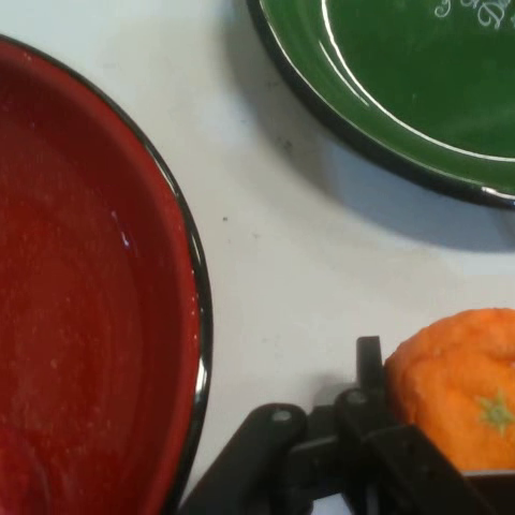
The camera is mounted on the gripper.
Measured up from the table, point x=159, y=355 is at 0.015 m.
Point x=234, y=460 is 0.100 m above the table.
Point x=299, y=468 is 0.093 m above the table.
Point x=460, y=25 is 0.000 m above the table.
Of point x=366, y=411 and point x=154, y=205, point x=366, y=411 is higher.
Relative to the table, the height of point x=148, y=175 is 0.032 m.
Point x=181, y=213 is 0.032 m above the table.
